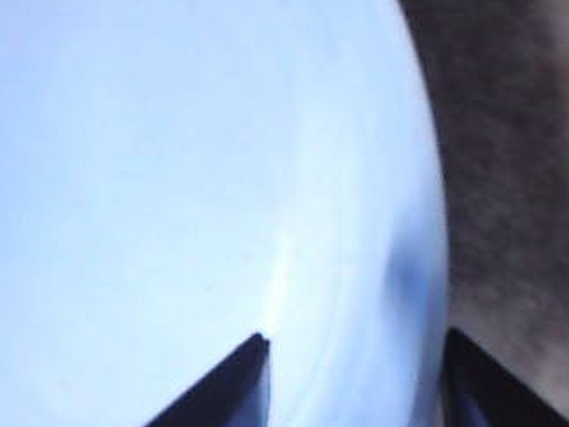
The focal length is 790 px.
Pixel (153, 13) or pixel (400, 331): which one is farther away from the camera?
Pixel (153, 13).
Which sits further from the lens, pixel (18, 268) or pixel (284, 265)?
Pixel (18, 268).
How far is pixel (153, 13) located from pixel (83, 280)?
0.064 meters.
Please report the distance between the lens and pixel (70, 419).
0.196 meters.
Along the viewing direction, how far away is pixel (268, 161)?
0.155 meters.
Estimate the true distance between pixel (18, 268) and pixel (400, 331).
0.104 meters.
